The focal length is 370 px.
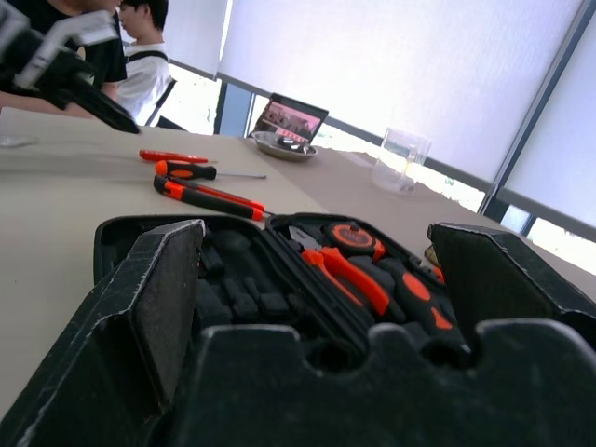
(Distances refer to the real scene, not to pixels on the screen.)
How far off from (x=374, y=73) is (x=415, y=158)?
1.770 ft

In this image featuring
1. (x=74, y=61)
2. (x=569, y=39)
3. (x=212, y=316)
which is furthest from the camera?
(x=569, y=39)

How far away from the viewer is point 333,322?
9.85 inches

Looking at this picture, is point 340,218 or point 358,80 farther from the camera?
point 358,80

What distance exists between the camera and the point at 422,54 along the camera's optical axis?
0.988 m

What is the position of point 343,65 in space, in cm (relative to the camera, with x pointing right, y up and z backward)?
(14.8, 48.9, -117.9)

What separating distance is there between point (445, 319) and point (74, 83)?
39.3cm

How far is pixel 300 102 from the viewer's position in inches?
45.34

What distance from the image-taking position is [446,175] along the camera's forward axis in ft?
3.134

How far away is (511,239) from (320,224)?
1.103 ft

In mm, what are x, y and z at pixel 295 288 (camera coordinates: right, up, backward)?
(-1, -53, -281)

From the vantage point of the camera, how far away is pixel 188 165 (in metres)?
0.487

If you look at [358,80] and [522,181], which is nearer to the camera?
[522,181]

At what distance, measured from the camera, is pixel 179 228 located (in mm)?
85

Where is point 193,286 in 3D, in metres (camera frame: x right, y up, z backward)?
(-0.025, -0.017, -0.090)

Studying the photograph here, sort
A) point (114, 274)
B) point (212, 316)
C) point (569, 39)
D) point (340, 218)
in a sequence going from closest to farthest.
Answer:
point (114, 274)
point (212, 316)
point (340, 218)
point (569, 39)

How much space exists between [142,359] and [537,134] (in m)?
0.975

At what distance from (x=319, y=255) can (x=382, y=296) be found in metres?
0.063

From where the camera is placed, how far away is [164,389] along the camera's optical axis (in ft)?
0.214

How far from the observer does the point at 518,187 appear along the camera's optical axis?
856mm

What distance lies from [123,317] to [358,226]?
370mm

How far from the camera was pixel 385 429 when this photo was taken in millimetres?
38
